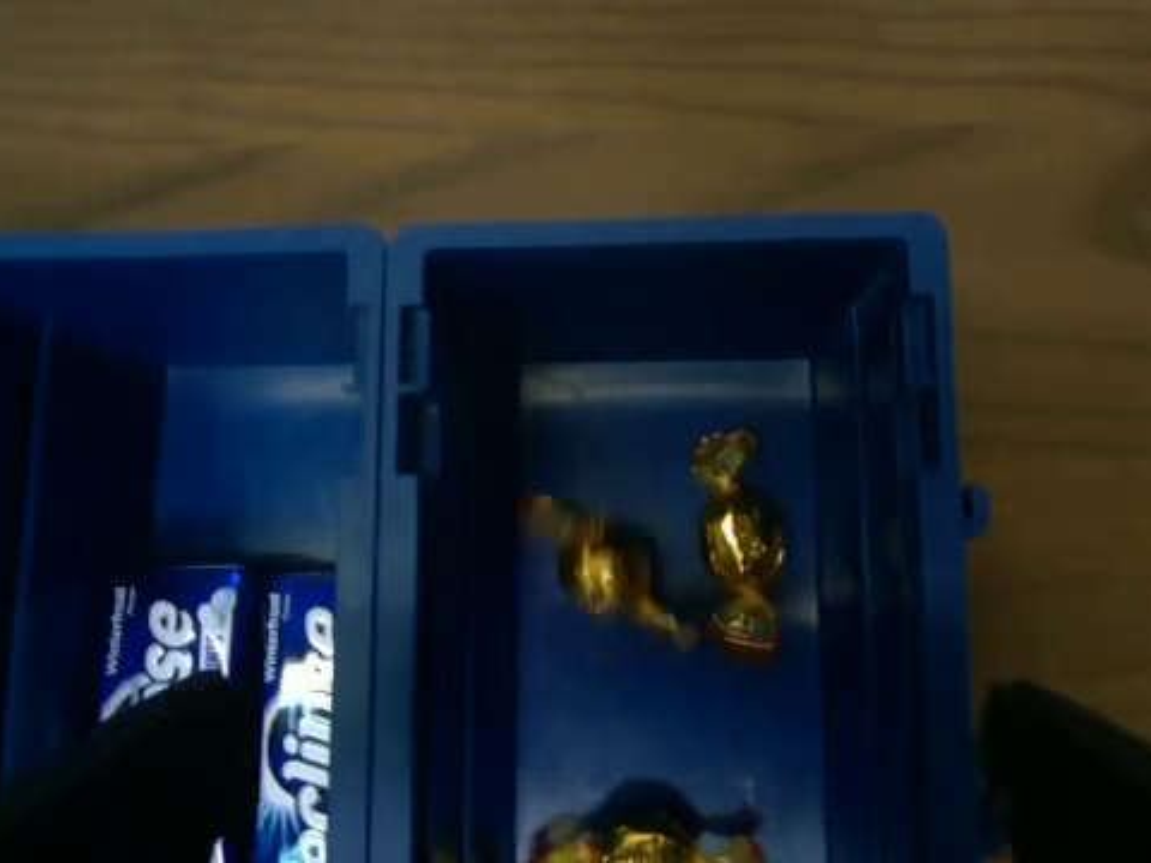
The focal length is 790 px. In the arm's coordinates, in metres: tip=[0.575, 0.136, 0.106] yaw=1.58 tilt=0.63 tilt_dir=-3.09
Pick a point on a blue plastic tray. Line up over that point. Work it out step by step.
Blue plastic tray: at (161, 396)
Where the gripper would land: (641, 612)
Offset right in the picture ≈ -0.134 m
Offset up in the picture ≈ 0.055 m
Picture right, in the arm's axes = (cos(yaw), sin(yaw)) = (cos(1.58), sin(1.58)) = (-0.009, 1.000)
Picture up, in the arm's axes = (-sin(yaw), cos(yaw)) = (-1.000, -0.009)
Move = offset right × picture right + offset up × picture up = -0.134 × (-0.009, 1.000) + 0.055 × (-1.000, -0.009) = (-0.054, -0.134) m
Target = tip + move = (0.575, 0.136) + (-0.054, -0.134) = (0.521, 0.002) m
Length of the move = √((-0.054)² + (-0.134)²) = 0.144 m
Lined up already (within 0.02 m)? 0.144 ≥ 0.02, so no
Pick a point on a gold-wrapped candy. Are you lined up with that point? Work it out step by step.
Gold-wrapped candy: at (742, 530)
Where the gripper would land: (641, 612)
Offset right in the picture ≈ 0.025 m
Offset up in the picture ≈ 0.022 m
Picture right, in the arm's axes = (cos(yaw), sin(yaw)) = (cos(1.58), sin(1.58)) = (-0.009, 1.000)
Picture up, in the arm's axes = (-sin(yaw), cos(yaw)) = (-1.000, -0.009)
Move = offset right × picture right + offset up × picture up = 0.025 × (-0.009, 1.000) + 0.022 × (-1.000, -0.009) = (-0.022, 0.025) m
Target = tip + move = (0.575, 0.136) + (-0.022, 0.025) = (0.553, 0.161) m
Length of the move = √((-0.022)² + 0.025²) = 0.033 m
Lined up (within 0.02 m)? 0.033 ≥ 0.02, so no
